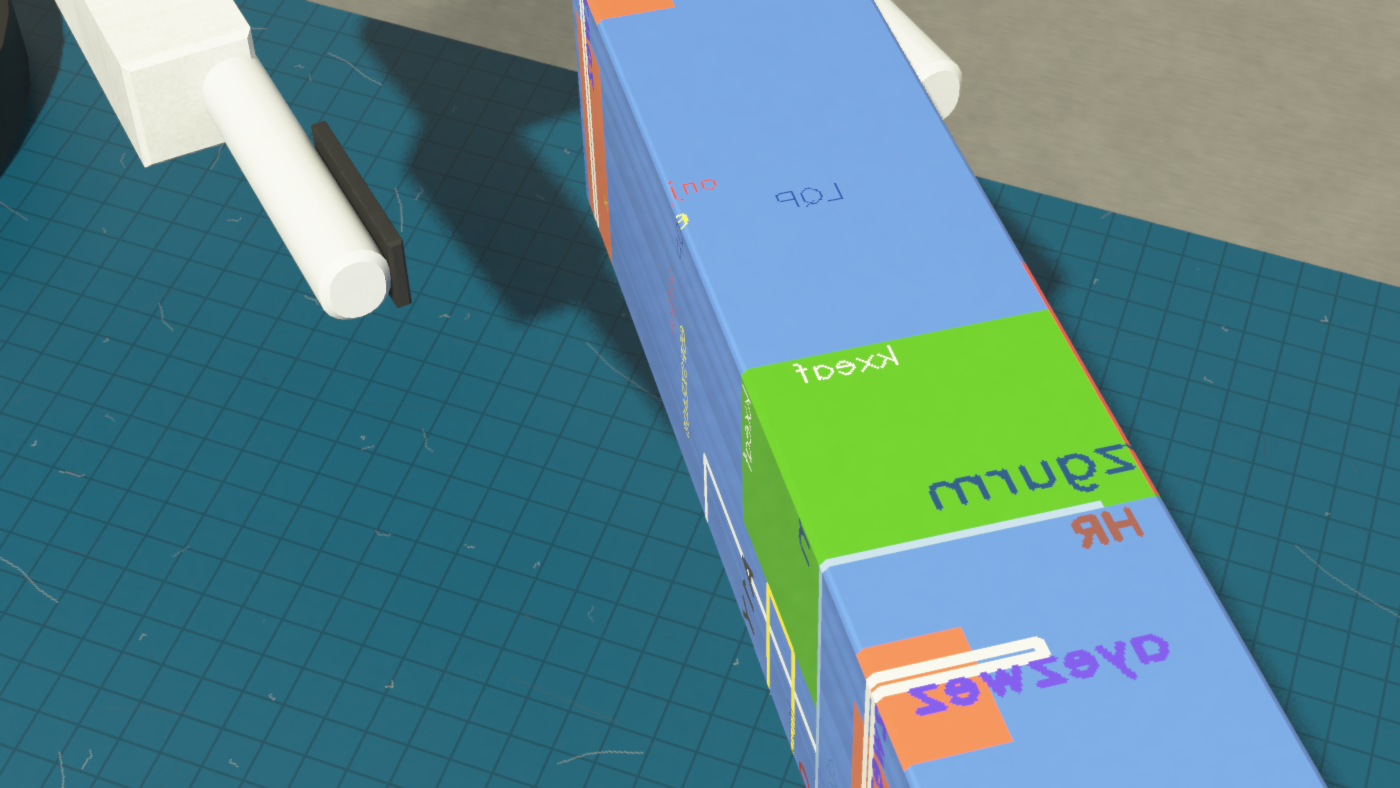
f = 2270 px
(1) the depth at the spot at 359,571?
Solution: 542 millimetres
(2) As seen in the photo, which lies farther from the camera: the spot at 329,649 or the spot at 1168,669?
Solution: the spot at 329,649
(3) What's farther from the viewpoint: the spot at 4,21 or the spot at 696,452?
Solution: the spot at 4,21
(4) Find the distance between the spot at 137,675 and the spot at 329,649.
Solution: 44 millimetres
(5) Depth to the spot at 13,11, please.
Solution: 625 millimetres
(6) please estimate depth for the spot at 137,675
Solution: 524 millimetres
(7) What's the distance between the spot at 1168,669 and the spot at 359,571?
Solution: 332 millimetres
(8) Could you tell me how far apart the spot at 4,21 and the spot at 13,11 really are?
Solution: 16 millimetres
